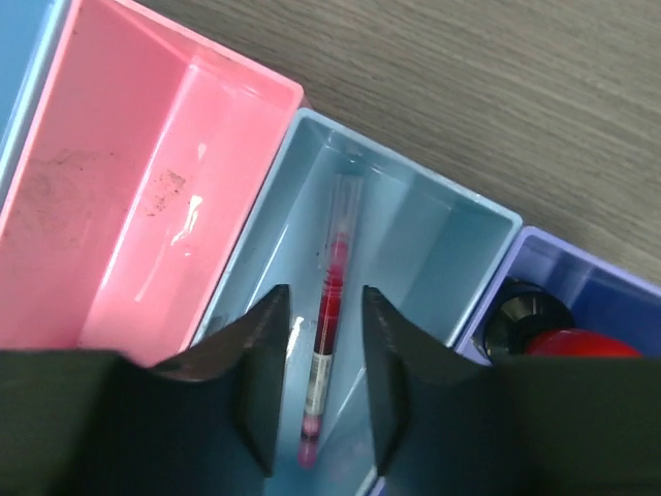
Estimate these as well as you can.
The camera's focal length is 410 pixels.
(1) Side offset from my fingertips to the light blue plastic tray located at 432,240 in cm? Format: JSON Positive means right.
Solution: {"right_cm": 4.9}
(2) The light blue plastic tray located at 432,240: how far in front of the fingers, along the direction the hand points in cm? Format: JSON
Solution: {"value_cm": 4.1}
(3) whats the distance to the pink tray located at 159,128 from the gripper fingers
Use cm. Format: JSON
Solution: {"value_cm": 11.2}
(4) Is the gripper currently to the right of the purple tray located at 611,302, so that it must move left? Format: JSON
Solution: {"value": false}
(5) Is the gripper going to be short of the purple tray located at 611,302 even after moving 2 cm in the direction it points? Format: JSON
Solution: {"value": false}
